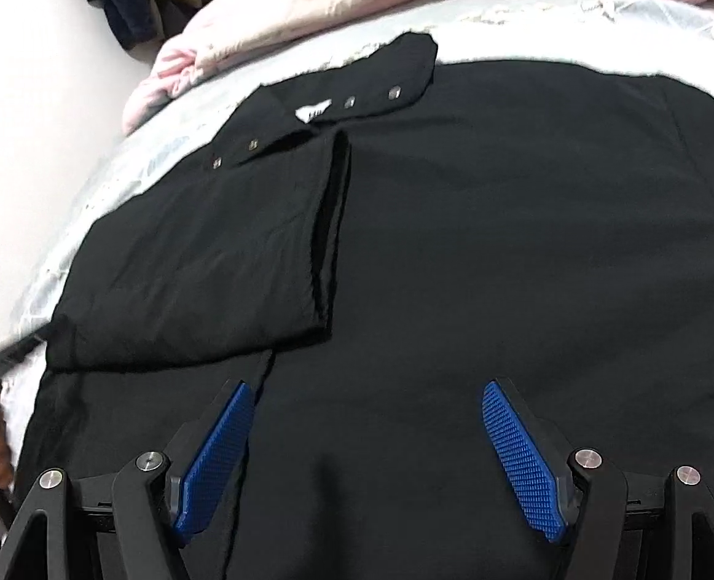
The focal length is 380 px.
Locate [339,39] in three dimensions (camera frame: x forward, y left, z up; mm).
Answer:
(525, 32, 408)

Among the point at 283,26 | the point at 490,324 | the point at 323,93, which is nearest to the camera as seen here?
the point at 490,324

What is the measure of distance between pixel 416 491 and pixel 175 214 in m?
0.281

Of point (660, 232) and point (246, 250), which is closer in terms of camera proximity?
point (660, 232)

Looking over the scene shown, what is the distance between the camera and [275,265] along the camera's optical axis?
0.664 feet

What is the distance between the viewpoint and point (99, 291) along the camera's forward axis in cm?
29.1

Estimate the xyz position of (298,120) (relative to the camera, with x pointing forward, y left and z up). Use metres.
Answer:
(0.302, 0.051, 0.145)

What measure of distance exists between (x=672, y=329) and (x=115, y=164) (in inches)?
34.21

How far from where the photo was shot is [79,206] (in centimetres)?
60.7

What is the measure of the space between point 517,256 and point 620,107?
0.138m

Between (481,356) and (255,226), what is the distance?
0.160 m

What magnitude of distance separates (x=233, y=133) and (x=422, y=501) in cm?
35.8

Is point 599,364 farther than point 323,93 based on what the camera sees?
No

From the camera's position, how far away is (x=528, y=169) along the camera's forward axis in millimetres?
191

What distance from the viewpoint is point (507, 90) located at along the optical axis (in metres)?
0.231

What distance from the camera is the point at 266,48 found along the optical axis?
25.31 inches

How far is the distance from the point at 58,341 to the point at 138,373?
126mm

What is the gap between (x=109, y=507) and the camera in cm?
6.2

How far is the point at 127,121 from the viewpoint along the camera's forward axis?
808 mm

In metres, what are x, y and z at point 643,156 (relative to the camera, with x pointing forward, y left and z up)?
(0.159, -0.159, 0.074)

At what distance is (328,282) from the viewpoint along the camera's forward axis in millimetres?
205

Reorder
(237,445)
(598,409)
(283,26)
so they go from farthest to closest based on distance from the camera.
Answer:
(283,26) > (598,409) > (237,445)

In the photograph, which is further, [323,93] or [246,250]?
[323,93]
